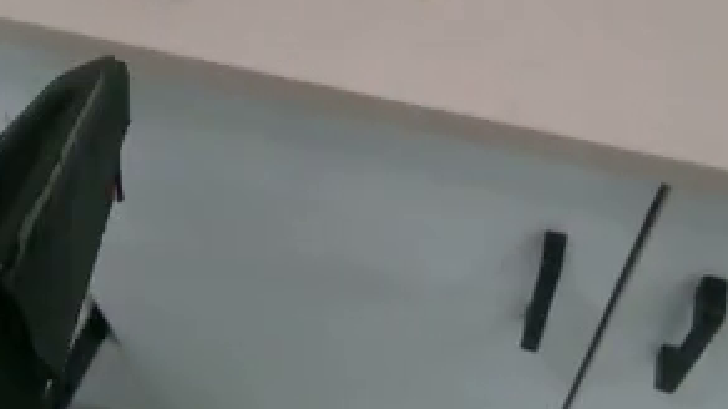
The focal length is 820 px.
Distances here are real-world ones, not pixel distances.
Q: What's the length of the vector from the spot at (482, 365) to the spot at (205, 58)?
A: around 352 millimeters
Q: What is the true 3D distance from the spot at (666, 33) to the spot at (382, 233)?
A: around 204 millimeters
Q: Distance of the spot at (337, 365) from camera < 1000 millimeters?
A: yes
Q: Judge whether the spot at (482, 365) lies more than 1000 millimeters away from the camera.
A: no
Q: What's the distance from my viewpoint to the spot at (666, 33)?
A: around 390 millimeters
